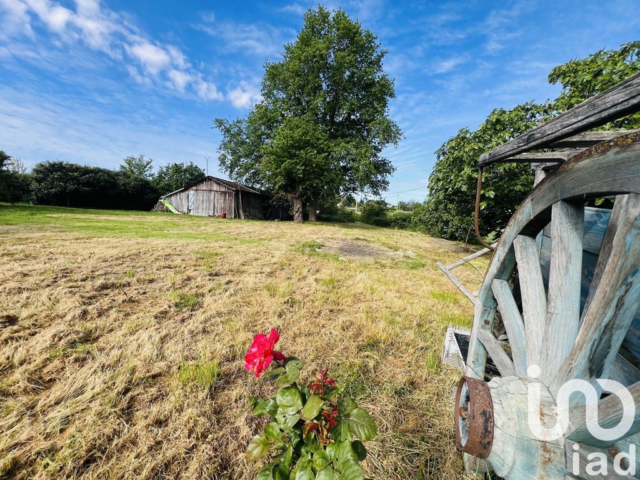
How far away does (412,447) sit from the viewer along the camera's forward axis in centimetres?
152

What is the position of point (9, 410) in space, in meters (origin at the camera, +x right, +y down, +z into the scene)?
(-1.99, 1.09, 1.51)

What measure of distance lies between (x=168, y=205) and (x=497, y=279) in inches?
1167

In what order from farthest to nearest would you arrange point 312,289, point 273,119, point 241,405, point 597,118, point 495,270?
point 273,119 > point 312,289 > point 241,405 > point 495,270 > point 597,118

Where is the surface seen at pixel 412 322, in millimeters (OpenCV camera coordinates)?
(1240, 1098, 3141)

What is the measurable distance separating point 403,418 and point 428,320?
175 cm

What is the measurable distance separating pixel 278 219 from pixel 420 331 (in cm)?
2497

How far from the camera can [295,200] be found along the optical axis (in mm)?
21188

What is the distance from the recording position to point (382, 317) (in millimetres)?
3191

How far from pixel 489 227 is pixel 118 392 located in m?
9.80

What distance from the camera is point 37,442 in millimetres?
1326

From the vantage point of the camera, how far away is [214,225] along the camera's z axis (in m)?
12.9

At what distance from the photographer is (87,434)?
1.40 meters

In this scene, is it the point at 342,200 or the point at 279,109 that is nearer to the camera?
the point at 279,109

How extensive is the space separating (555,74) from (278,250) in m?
8.06

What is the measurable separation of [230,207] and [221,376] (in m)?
21.2

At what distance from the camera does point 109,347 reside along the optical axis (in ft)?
7.27

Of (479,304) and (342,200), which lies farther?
(342,200)

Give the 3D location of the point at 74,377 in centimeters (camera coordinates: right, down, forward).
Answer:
(-190, 106, 182)

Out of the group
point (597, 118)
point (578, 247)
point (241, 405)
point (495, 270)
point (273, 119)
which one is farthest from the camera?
point (273, 119)

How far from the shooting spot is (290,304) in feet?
11.4

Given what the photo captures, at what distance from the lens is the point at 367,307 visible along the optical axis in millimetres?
3506

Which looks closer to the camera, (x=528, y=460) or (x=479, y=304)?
(x=528, y=460)
